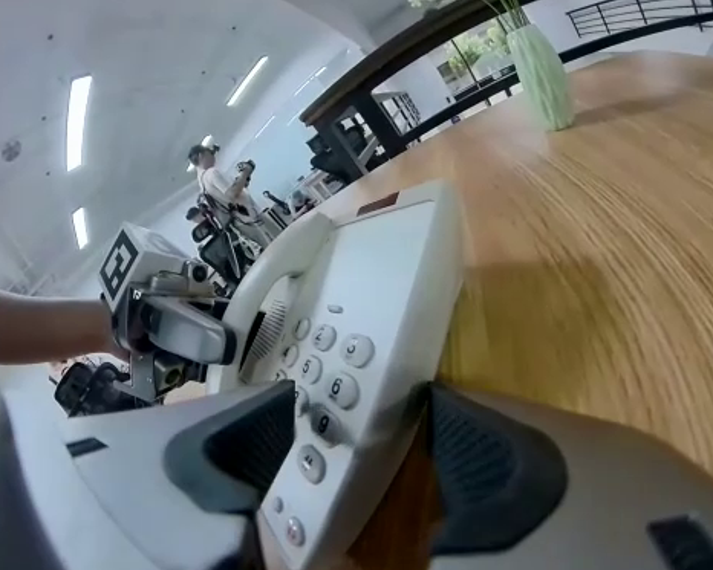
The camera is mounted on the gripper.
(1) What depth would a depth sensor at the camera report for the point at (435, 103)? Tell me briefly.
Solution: Approximately 163.7 inches.
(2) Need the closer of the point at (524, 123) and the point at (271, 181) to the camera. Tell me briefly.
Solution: The point at (524, 123) is the nearer one.
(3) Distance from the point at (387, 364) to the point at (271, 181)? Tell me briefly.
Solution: ~225.6 inches
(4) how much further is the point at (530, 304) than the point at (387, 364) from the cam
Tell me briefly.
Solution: Just about 1.0 inches.
